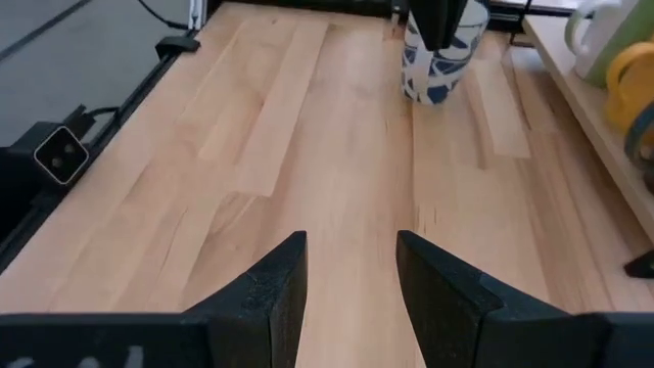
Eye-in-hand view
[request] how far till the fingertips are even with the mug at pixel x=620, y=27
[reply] About 27.9 centimetres.
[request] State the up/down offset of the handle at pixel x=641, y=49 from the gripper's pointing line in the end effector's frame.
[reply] I'd say 6.6 centimetres up.
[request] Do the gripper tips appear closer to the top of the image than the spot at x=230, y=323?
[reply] Yes.
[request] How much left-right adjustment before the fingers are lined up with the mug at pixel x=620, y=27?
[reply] My estimate is 29.4 centimetres to the right.
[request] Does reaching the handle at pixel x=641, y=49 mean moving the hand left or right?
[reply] Right, as far as I can tell.
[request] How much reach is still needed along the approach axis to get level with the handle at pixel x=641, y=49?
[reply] Estimated 21.3 centimetres.
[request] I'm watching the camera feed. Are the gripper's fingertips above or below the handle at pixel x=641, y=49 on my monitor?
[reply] In the photo, the gripper's fingertips are below the handle at pixel x=641, y=49.
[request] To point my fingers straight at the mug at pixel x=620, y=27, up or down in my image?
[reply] Move up in the image.
